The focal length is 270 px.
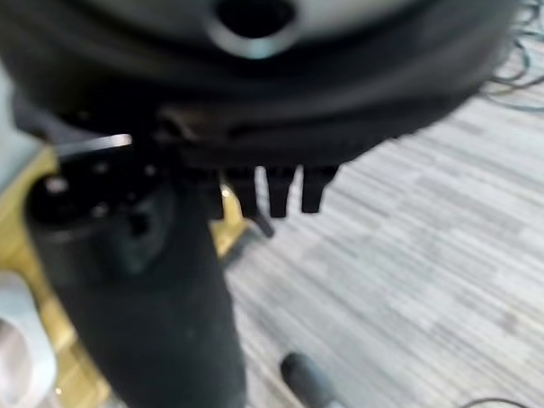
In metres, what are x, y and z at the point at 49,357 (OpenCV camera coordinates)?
(-0.297, 0.205, 0.358)

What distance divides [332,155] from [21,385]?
0.50m

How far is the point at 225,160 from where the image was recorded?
73 millimetres

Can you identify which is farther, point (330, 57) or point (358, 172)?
point (358, 172)

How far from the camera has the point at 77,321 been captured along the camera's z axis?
0.07 meters

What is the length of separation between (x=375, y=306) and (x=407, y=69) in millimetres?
540

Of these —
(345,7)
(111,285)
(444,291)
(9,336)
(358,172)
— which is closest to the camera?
(345,7)

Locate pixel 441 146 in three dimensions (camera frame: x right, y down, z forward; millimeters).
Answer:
(381, -127, 615)

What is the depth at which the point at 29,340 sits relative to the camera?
36.5 cm

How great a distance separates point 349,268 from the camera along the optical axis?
0.56 m

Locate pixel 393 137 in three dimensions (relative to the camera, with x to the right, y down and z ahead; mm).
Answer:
(30, -16, 68)

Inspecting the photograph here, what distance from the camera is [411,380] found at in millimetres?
450

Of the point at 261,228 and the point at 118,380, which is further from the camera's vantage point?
the point at 261,228

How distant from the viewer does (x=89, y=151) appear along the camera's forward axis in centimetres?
6.6

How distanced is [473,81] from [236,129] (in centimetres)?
5.3

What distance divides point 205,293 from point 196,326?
0.035ft

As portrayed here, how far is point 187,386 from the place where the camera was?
93 mm

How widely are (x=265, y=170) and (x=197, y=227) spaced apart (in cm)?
3.2

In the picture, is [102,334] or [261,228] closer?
[102,334]

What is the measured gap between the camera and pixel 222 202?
9.3cm

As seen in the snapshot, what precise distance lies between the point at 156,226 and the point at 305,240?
0.56m

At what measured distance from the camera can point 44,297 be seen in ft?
1.38

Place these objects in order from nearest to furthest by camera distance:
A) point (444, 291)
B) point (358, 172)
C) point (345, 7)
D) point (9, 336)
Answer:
1. point (345, 7)
2. point (9, 336)
3. point (444, 291)
4. point (358, 172)
